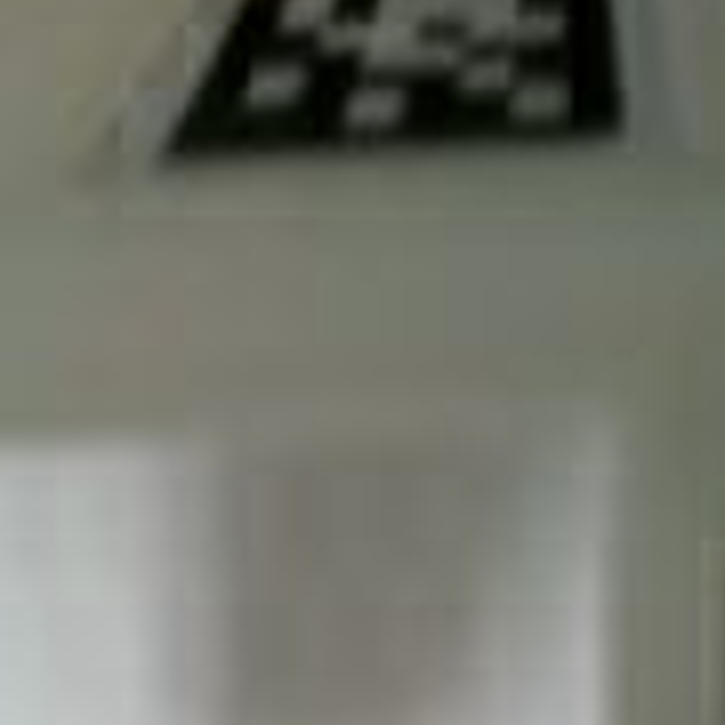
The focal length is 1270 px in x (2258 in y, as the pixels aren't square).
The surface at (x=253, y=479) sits 10 centimeters from the camera.
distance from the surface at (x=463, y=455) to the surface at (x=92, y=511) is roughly 3 centimeters
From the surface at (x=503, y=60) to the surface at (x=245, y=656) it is 5 centimeters.
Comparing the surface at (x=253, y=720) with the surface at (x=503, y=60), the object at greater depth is the surface at (x=253, y=720).
